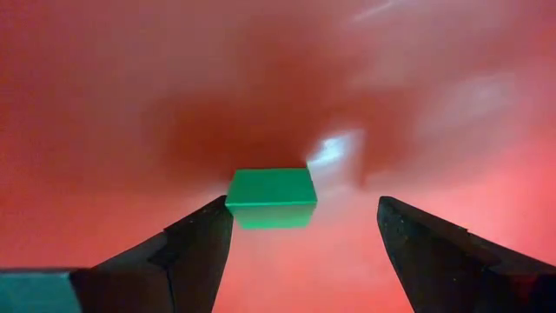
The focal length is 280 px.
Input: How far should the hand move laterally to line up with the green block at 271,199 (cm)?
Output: Left 1.3 centimeters.
